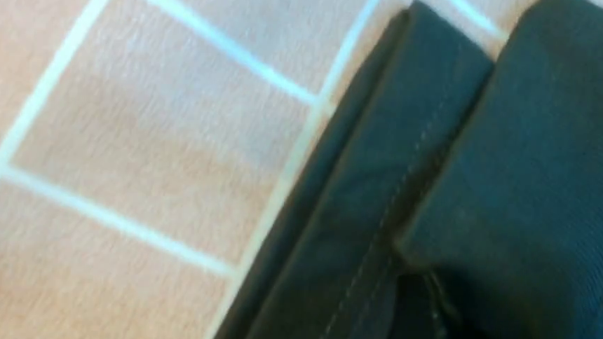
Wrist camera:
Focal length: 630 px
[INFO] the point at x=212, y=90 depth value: 12.4cm.
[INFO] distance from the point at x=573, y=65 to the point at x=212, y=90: 8.0cm.
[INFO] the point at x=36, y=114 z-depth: 11.4cm.
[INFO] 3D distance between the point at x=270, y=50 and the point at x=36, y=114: 4.5cm.
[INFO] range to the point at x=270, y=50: 12.8cm.
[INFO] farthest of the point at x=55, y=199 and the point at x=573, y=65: The point at x=573, y=65.
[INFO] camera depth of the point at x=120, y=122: 11.8cm.
